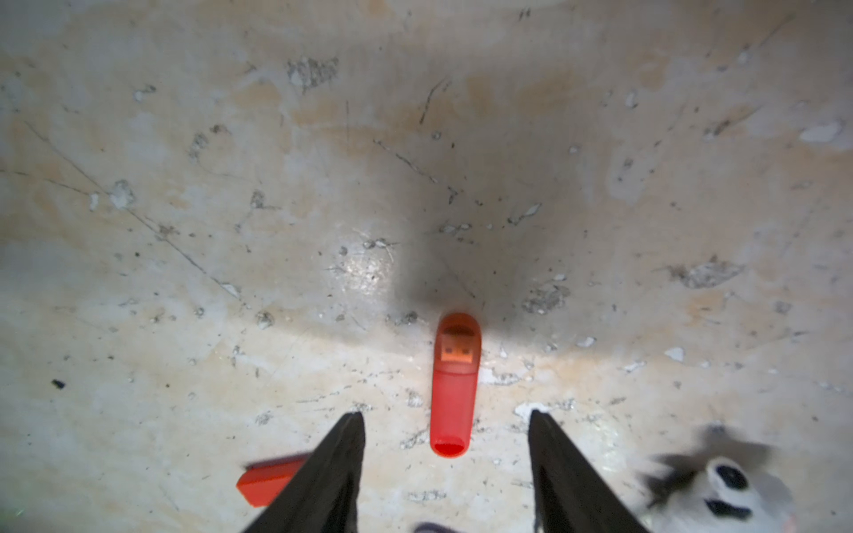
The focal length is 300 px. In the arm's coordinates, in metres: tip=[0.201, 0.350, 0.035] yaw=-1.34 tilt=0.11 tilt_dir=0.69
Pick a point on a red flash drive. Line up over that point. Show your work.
Red flash drive: pixel (454, 367)
Going straight down, the gripper lands at: (436, 386)
Offset right in the picture: about 0.006 m
Offset up in the picture: about 0.009 m
Picture right, in the arm's axes = (cos(yaw), sin(yaw)) = (cos(-1.34), sin(-1.34)) = (0.229, -0.973)
Picture up, in the arm's axes = (-sin(yaw), cos(yaw)) = (0.973, 0.229)
Move = offset right * picture right + offset up * picture up = 0.006 * (0.229, -0.973) + 0.009 * (0.973, 0.229) = (0.010, -0.004) m
Goal = tip + move = (0.201, 0.350) + (0.010, -0.004) = (0.211, 0.346) m
Distance to move = sqrt(0.010^2 + (-0.004)^2) = 0.011 m
Lined up to begin with (within 0.02 m)? 0.011 < 0.02, so yes
